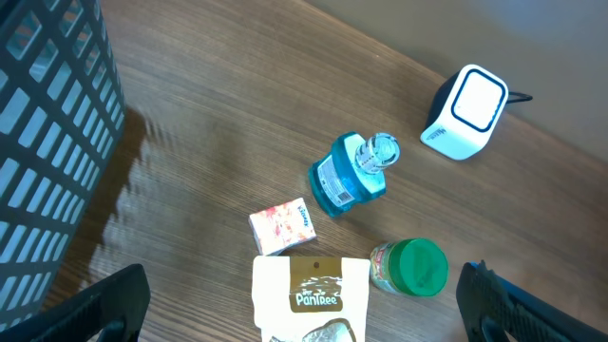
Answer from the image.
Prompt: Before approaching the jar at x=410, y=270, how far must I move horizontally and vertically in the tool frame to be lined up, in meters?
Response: Shift 0.121 meters right and 0.182 meters down.

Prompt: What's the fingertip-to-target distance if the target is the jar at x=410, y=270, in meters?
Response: 0.292 meters, roughly.

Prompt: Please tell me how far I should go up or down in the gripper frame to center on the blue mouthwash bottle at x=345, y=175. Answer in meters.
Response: Shift 0.073 meters down.

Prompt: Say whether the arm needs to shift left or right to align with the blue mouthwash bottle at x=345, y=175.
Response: Confirmed: right.

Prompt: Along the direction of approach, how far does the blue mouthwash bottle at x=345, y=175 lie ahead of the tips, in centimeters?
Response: Around 21.7 centimeters to go.

